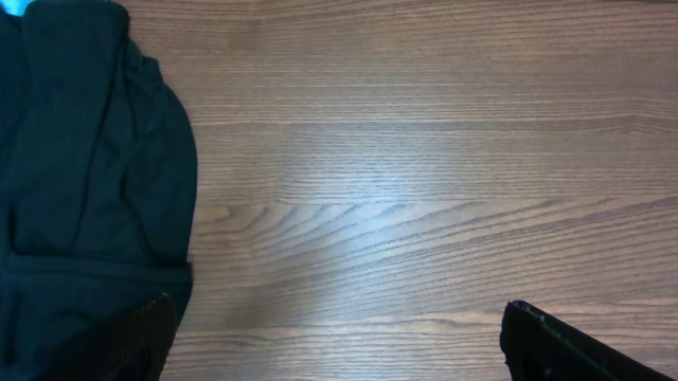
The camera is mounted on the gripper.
The left-right offset of the black garment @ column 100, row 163 with respect to the end effector is two hundred twenty-one millimetres left.
Counting only the direction the gripper points, the black garment is ahead of the jaw tips by two hundred twenty-two millimetres.
